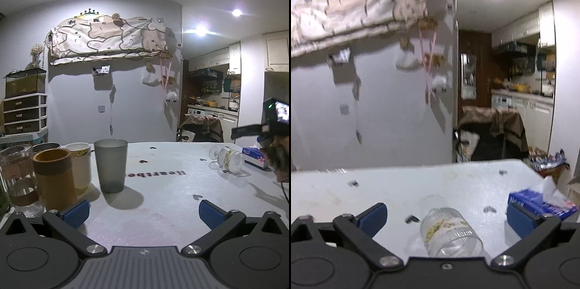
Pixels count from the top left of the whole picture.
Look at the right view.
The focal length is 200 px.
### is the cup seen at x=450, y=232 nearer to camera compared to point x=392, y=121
Yes

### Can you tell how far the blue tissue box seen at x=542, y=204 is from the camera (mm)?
280 mm from the camera.

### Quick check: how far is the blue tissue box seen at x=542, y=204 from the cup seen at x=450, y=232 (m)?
Around 0.168 m.

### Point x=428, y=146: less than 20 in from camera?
No

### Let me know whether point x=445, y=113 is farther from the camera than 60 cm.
Yes

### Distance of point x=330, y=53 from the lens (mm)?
I'd estimate 965 mm.

